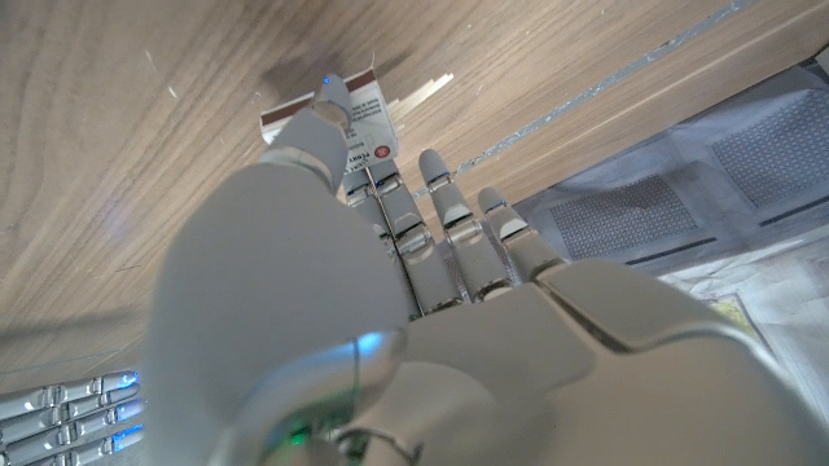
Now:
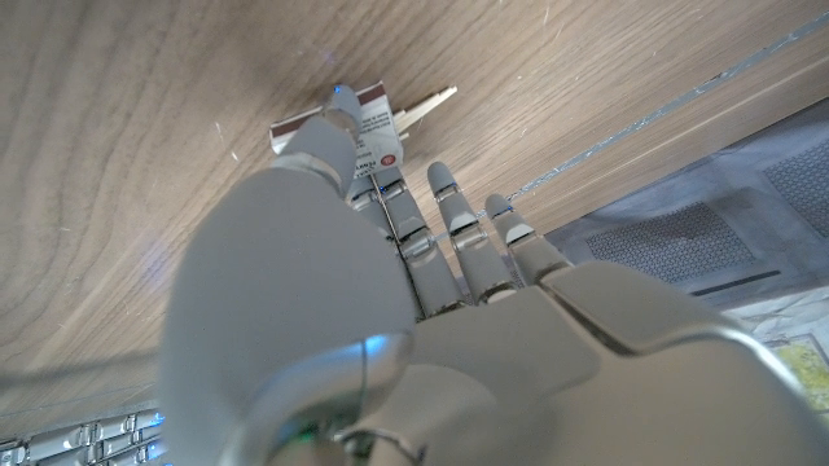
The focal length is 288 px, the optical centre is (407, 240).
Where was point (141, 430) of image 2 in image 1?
[109, 392]
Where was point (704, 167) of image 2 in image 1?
[660, 141]
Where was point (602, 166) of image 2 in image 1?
[563, 133]
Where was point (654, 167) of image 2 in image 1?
[614, 138]
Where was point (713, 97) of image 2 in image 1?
[664, 66]
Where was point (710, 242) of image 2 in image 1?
[660, 212]
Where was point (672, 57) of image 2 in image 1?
[621, 18]
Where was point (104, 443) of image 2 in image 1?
[69, 405]
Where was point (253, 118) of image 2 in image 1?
[187, 48]
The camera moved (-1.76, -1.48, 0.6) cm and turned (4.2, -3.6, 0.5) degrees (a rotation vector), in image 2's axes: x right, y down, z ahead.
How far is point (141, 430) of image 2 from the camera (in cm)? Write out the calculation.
Match in image 1: (109, 392)
Lens distortion: small, but non-square pixels can throw off triangulation
Depth by eye ≈ 32.9 cm
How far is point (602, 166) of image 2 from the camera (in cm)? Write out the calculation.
Match in image 1: (563, 133)
Lens distortion: small, but non-square pixels can throw off triangulation
Depth by eye ≈ 31.7 cm
